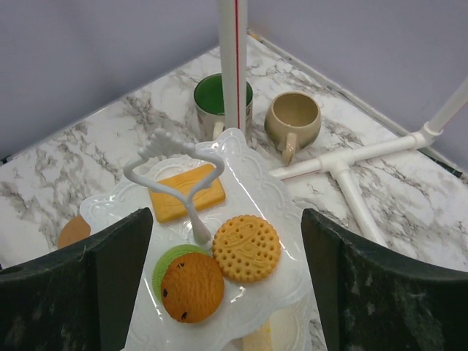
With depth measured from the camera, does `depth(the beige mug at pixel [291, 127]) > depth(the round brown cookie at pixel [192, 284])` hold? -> Yes.
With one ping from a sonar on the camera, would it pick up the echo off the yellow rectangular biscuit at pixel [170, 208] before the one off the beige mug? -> Yes.
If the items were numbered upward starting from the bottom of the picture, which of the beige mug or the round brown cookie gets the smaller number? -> The round brown cookie.
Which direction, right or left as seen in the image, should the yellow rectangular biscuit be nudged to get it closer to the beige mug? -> Right.
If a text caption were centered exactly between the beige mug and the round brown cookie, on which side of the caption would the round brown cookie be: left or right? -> Left.
